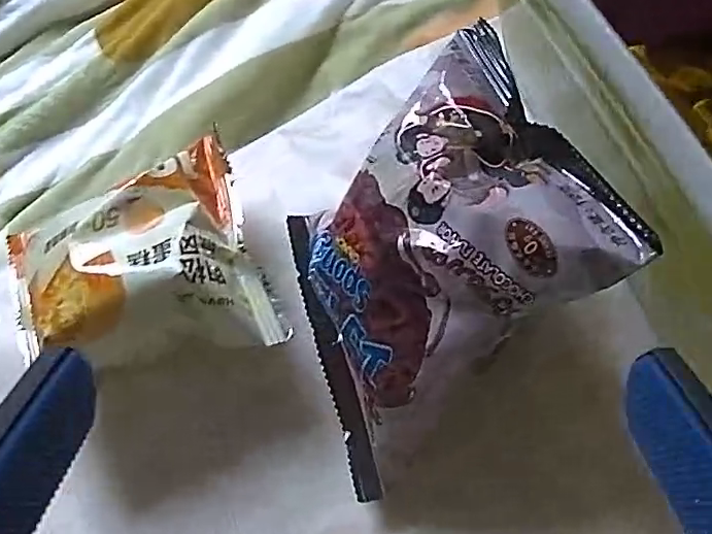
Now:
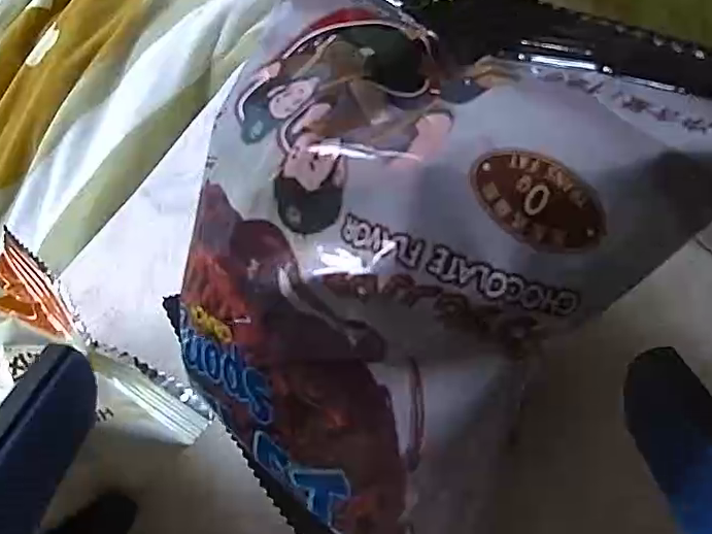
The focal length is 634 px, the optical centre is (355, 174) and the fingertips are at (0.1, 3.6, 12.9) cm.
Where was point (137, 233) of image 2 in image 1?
[273, 161]
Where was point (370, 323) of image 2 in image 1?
[435, 277]
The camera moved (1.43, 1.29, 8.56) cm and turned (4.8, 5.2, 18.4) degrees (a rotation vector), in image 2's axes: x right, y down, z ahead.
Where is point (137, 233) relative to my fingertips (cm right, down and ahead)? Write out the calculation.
Same point in image 1: (273, 161)
Lens distortion: too large to triangulate
Depth by eye ≈ 22.1 cm
Right of the camera ≈ -8.0 cm
Down from the camera ≈ 2.2 cm
Offset = (right, down, depth) - fingertips = (-8.0, 2.2, 22.1) - (0.1, 3.6, 12.9) = (-8.1, -1.4, 9.2) cm
Between the fingers? no
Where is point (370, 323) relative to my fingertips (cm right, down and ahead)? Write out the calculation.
Same point in image 1: (435, 277)
Lens distortion: small
Corrected for the turn = (435, 277) rotated by (-4.8, -5.2, -18.4) degrees = (416, 308)
Parallax in x = 416 - 370 = 46 px
Pixels from centre = 416 - 355 = 61 px
Depth = (focal length * move right - pixels from centre * move ahead) / parallax = (634 * 1.43 - 61 * 8.56) / 46 = (906.62 - 522.16) / 46 = 384.46 / 46 = 8.4 cm
Right of the camera = (x - centre x) * depth / focal length = (370 - 355) * 8.4 / 634 = 0.2 cm
Down from the camera = (y - centre y) * depth / focal length = (323 - 174) * 8.4 / 634 = 2.0 cm
Offset = (right, down, depth) - fingertips = (0.2, 2.0, 8.4) - (0.1, 3.6, 12.9) = (0.1, -1.6, -4.5) cm
Between the fingers? no
